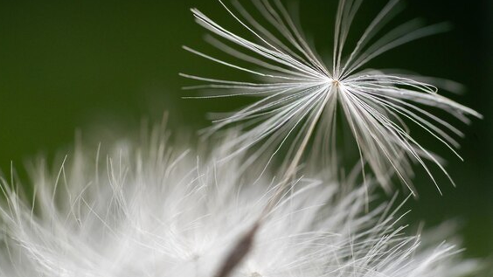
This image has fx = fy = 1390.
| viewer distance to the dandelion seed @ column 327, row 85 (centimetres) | 5.4 |
